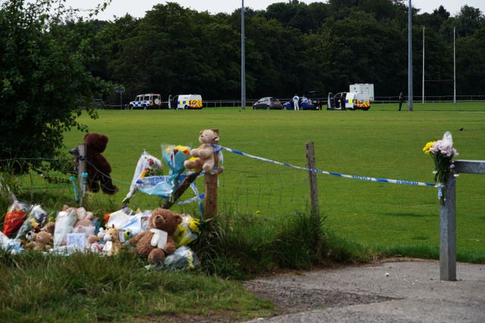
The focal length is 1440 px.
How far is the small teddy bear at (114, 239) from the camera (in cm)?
1500.6
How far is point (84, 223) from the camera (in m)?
16.21
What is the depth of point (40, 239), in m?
15.89
